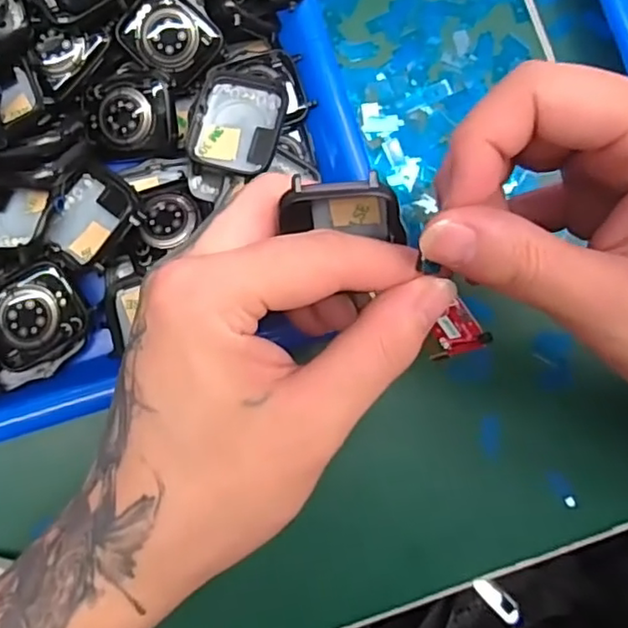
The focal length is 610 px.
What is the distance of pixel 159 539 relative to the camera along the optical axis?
0.168 metres

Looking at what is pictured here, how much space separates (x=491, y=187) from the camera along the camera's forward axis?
0.175 meters

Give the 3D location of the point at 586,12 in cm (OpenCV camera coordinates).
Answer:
(13.9, -15.5, 30.5)

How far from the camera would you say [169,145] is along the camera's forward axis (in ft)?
0.829

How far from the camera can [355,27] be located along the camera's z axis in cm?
28.7

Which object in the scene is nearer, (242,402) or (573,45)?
(242,402)

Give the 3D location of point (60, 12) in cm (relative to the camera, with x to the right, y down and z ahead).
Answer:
(-10.6, -12.5, 22.6)

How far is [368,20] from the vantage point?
288mm

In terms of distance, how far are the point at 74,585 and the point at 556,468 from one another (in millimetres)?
218

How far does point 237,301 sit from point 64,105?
0.488ft

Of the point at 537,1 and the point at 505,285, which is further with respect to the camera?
the point at 537,1

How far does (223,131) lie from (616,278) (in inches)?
6.19

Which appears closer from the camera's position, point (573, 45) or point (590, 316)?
point (590, 316)

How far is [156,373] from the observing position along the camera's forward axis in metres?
0.162

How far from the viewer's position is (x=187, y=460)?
16.3 cm

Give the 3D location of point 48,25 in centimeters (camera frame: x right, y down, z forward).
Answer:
(-11.1, -12.0, 22.6)

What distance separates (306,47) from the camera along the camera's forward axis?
25.7cm

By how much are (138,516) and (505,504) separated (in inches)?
7.61

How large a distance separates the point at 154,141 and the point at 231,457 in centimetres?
14.9

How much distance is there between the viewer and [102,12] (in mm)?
236

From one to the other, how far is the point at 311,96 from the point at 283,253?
12.5cm
